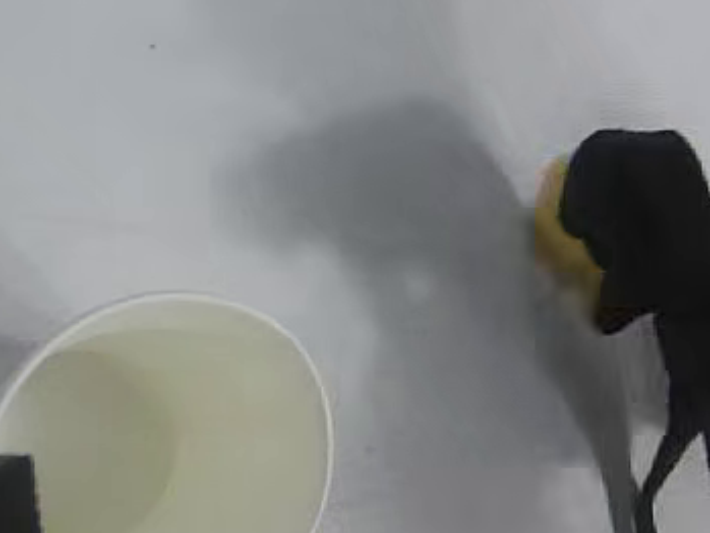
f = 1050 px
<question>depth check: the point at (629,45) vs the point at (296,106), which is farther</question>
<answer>The point at (629,45)</answer>
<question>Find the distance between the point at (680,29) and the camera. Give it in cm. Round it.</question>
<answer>38 centimetres</answer>
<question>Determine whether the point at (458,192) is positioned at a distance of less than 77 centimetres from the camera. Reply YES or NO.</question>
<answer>YES</answer>
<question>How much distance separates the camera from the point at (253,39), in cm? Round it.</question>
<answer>30 centimetres</answer>
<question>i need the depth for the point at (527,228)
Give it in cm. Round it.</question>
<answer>34 centimetres</answer>
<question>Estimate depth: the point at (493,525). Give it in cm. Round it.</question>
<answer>32 centimetres</answer>
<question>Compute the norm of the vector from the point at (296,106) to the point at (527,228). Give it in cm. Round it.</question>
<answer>9 centimetres</answer>
